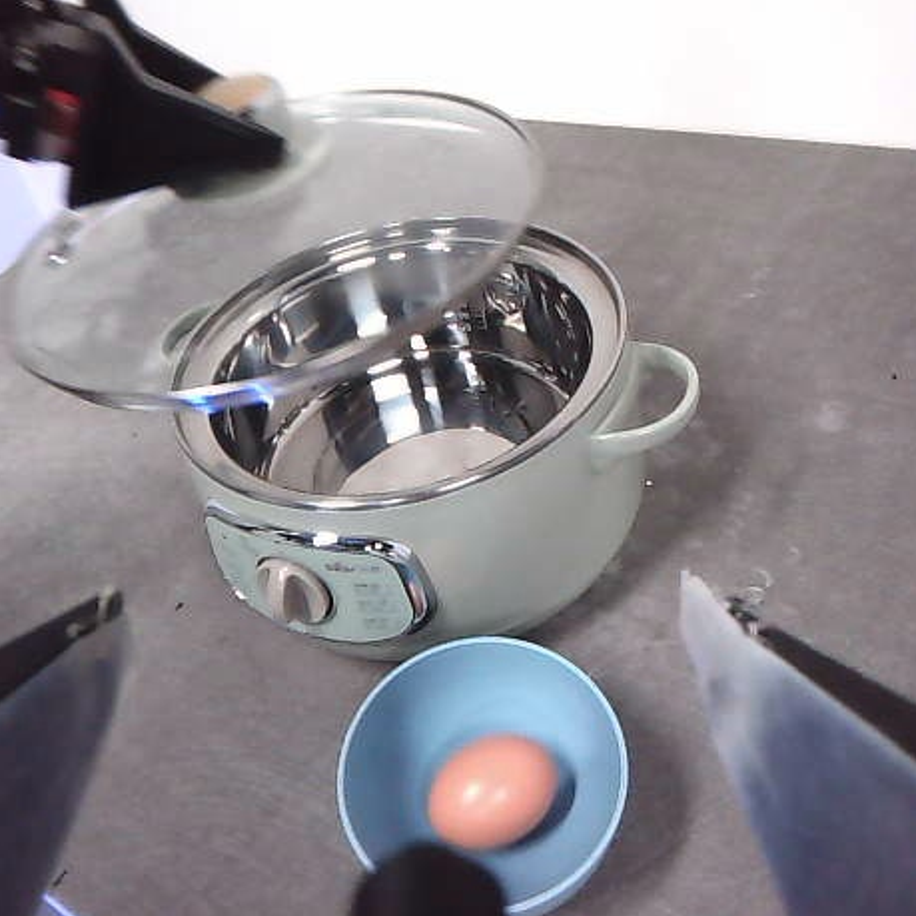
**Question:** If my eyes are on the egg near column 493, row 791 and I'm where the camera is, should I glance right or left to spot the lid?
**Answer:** Left

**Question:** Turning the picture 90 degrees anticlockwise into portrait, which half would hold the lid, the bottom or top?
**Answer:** Bottom

